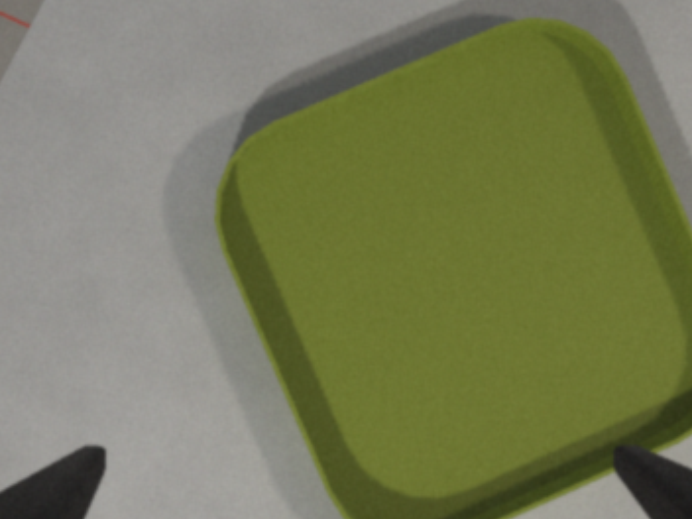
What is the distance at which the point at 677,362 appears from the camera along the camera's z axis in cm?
43.1

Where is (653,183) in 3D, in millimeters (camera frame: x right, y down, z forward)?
(126, -31, 427)

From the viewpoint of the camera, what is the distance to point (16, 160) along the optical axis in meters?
0.404

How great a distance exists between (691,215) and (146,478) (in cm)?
25.0

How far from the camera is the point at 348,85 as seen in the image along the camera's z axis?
0.418 metres

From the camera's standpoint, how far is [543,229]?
1.392 feet

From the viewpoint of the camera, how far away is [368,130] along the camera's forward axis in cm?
41.6

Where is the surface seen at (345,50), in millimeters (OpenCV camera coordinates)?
(-1, -86, 418)

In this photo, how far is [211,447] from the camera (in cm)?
41.3

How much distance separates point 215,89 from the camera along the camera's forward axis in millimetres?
412

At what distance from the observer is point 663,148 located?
43.3cm

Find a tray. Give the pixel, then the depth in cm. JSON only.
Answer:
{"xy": [474, 284], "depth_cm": 42.1}
